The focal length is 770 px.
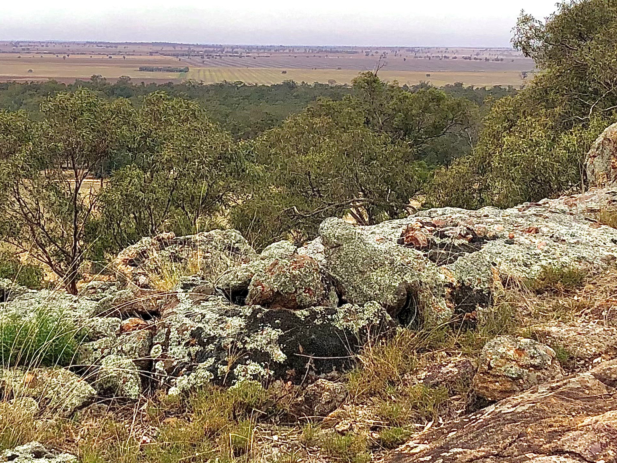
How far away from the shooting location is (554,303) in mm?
6276

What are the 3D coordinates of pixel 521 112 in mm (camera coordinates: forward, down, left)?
(23977, -3706, -6476)

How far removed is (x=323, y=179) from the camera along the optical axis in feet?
79.5

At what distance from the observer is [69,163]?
17826 millimetres

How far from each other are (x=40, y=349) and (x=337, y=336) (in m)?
2.12

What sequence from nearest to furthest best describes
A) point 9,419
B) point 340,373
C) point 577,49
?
point 9,419 → point 340,373 → point 577,49

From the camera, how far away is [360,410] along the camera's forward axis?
494 centimetres

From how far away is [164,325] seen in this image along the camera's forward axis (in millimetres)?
5938

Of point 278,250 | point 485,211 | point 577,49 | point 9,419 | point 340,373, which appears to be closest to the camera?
point 9,419

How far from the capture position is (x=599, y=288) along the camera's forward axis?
254 inches

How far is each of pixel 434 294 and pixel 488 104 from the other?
91.0 ft

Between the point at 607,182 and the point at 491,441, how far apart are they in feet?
26.1

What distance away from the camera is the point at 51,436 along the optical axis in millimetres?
4511

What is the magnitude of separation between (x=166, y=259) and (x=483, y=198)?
12.6m

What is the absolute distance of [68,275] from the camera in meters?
11.0

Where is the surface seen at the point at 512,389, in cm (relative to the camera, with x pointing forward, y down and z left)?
(473, 92, -118)

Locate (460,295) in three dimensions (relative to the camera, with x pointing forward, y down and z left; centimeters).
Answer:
(634, 50, -120)

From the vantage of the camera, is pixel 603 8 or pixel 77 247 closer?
pixel 77 247

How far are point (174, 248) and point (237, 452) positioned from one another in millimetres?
5077

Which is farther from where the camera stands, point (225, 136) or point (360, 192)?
point (360, 192)

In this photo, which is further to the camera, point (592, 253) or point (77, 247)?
point (77, 247)

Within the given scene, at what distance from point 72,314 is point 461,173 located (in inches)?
667

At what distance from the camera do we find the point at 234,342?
221 inches
